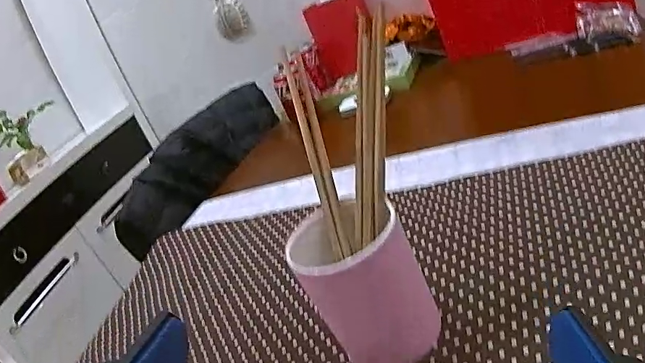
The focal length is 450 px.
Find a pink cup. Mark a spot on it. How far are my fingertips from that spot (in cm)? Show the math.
Where the fingertips would meet: at (372, 309), depth ≈ 12.9 cm
Pink cup: at (373, 300), depth ≈ 28.0 cm
Ahead = object depth - fingertip depth = 28.0 - 12.9 = 15.1 cm
Right of the fingertips ≈ 0.2 cm
Down from the fingertips ≈ 3.6 cm
Distance = sqrt(ahead^2 + right^2 + down^2) = sqrt(15.1^2 + 0.2^2 + 3.6^2) = 15.5 cm
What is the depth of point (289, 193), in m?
0.621
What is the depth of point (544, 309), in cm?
30.1
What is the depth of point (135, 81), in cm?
132.3
